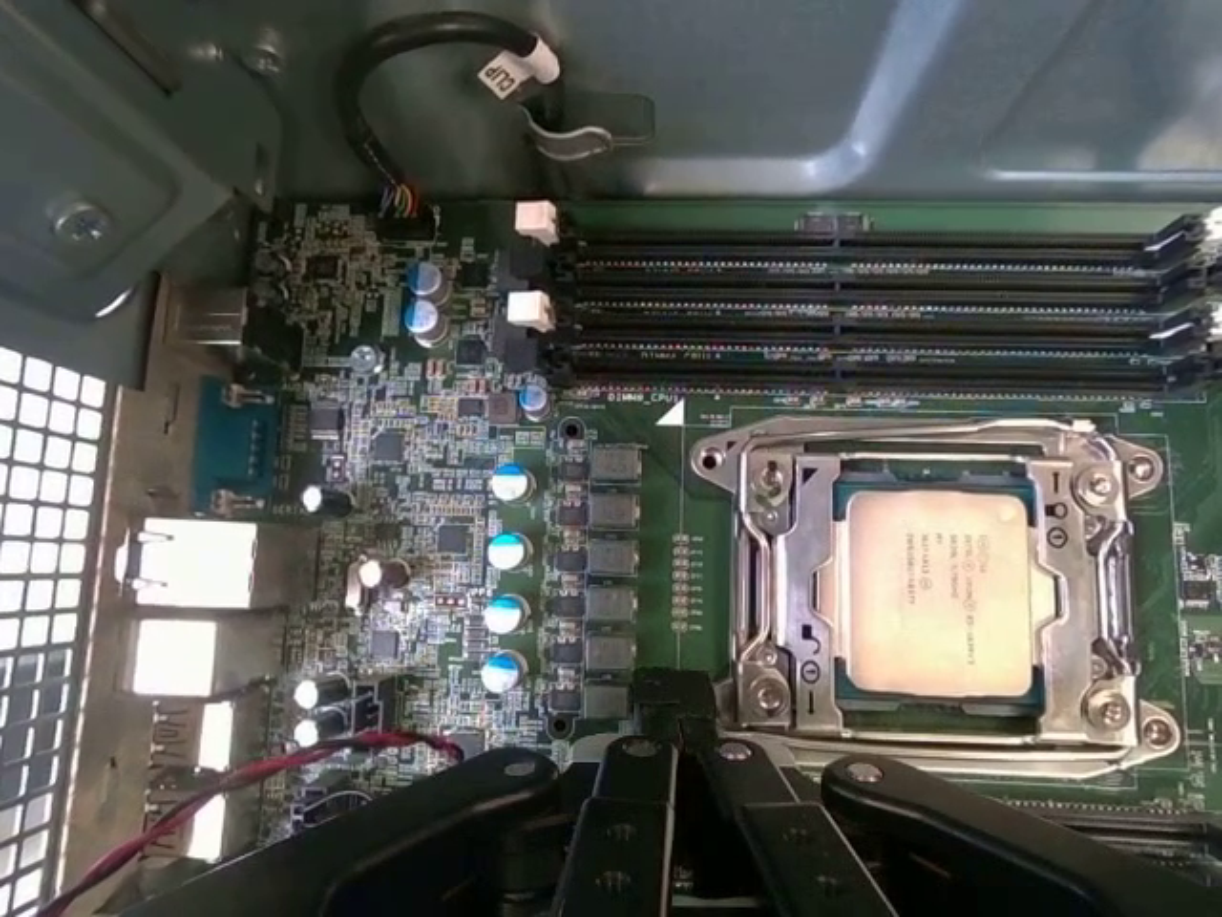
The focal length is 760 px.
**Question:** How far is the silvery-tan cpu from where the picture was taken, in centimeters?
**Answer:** 16

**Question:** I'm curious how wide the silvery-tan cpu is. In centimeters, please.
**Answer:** 4

